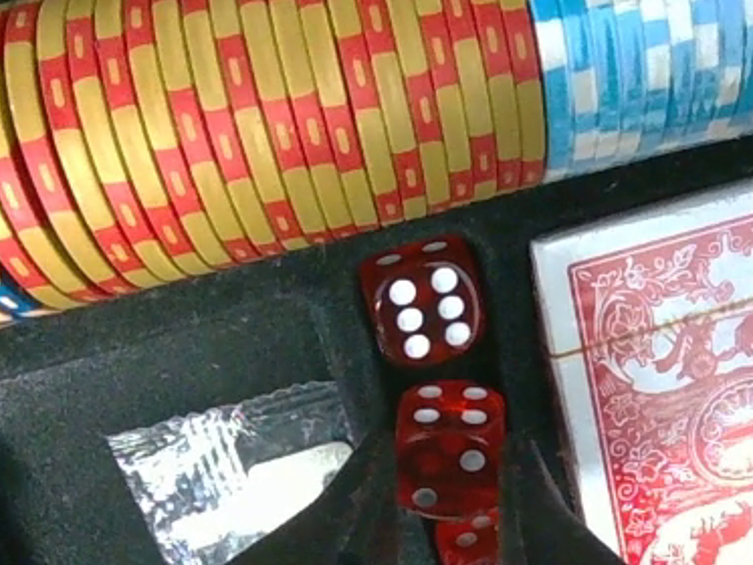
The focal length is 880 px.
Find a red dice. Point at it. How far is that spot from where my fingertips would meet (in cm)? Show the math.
Where the fingertips would meet: at (452, 453), depth: about 14.9 cm
Red dice: at (418, 277), depth: about 13.8 cm
Ahead = object depth - fingertip depth = 13.8 - 14.9 = -1.1 cm
Right of the fingertips: about -0.5 cm
Down from the fingertips: about -2.9 cm
Distance = sqrt(ahead^2 + right^2 + down^2) = sqrt((-1.1)^2 + (-0.5)^2 + (-2.9)^2) = 3.1 cm
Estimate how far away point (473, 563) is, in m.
0.156
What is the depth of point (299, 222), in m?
0.114
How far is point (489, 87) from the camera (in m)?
0.109
